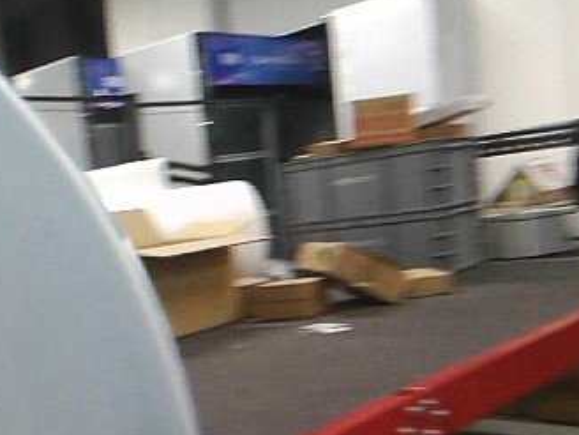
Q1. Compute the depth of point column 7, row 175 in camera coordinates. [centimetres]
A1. ~13.0 cm.

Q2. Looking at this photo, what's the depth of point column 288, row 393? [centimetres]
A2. ~106.6 cm.

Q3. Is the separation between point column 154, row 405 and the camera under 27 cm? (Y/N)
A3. Y.

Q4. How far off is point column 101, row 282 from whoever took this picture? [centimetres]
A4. ~12.7 cm.

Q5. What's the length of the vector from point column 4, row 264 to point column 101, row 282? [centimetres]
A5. ~2.1 cm.

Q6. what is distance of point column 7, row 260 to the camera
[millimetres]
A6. ~137 mm.

